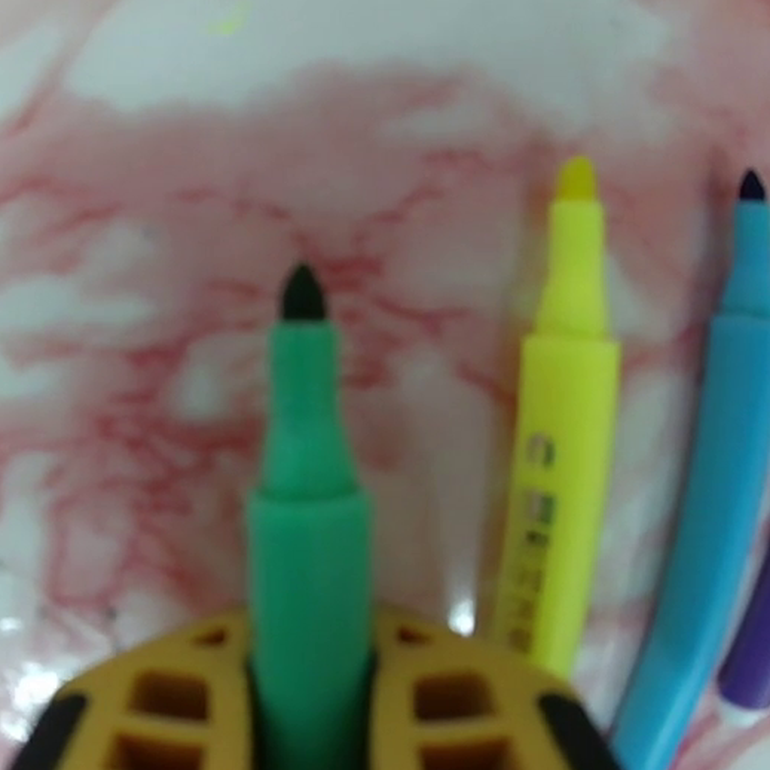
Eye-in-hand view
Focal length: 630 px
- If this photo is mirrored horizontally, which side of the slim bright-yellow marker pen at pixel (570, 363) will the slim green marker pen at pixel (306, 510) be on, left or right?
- right
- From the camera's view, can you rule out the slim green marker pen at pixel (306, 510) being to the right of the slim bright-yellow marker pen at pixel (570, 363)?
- yes
